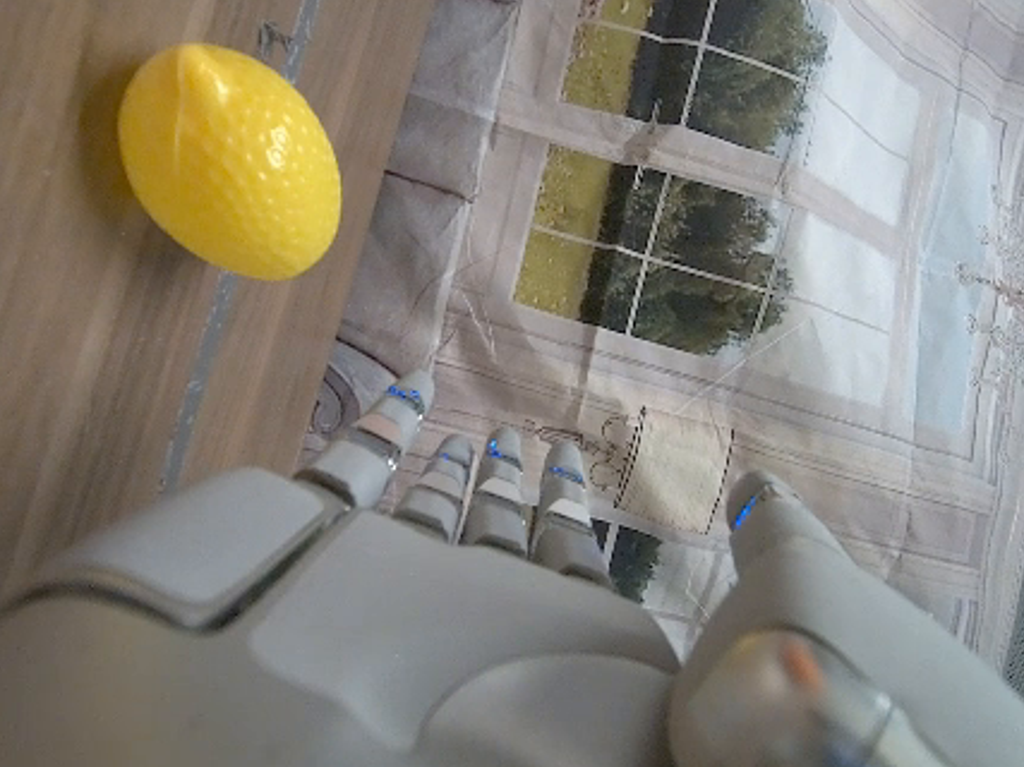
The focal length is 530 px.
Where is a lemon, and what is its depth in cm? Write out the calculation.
Location: (231, 164)
Endpoints: (164, 228), (298, 95)
Size in pixels = √((298 - 164)² + (228 - 95)²) = 189 px
Real size ≈ 5.3 cm
Depth = focal length × real size / size in pixels = 530 × 5.3 / 189 = 14.9 cm
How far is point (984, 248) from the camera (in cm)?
61.1
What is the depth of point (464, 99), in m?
0.517
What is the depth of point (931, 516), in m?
0.582
